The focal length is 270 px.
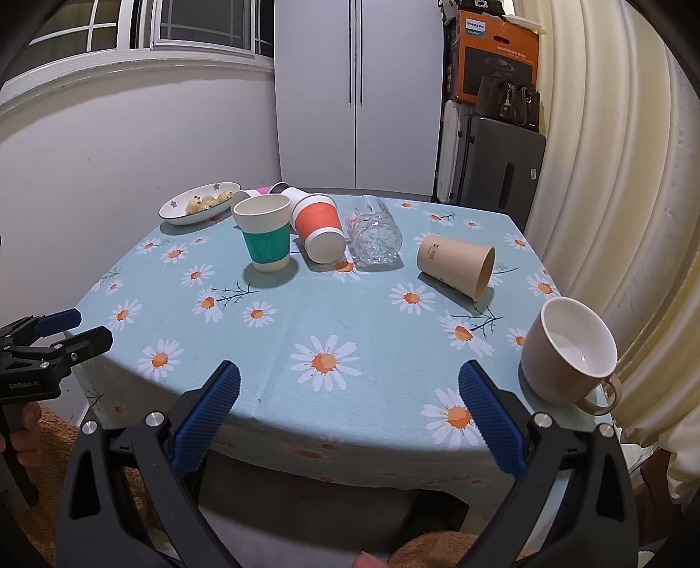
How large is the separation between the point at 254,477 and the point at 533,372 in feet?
1.987

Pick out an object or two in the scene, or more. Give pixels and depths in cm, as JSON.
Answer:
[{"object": "upright teal cup", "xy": [266, 237], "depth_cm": 32.2}, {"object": "table", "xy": [280, 332], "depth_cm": 28.0}, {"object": "tan paper cup", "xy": [456, 266], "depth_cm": 29.7}]

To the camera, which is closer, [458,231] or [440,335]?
[440,335]

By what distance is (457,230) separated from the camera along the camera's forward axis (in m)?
0.462

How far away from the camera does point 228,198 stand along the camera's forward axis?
1.724 feet

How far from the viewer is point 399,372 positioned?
0.241 m

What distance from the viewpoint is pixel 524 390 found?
212 millimetres

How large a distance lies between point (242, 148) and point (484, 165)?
3.943 feet

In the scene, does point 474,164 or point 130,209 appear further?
point 474,164

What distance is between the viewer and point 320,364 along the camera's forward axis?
249 millimetres

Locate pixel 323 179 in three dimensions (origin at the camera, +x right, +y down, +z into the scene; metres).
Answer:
(-0.152, -0.730, 1.665)

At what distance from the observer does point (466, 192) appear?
3.602ft

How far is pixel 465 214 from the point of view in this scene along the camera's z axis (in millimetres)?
519

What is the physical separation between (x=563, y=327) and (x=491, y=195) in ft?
3.386

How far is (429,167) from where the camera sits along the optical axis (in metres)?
1.496

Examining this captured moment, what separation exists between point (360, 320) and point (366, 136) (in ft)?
4.916

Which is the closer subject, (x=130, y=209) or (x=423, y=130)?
(x=130, y=209)

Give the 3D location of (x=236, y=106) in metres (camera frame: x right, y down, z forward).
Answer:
(-0.559, -0.930, 1.040)
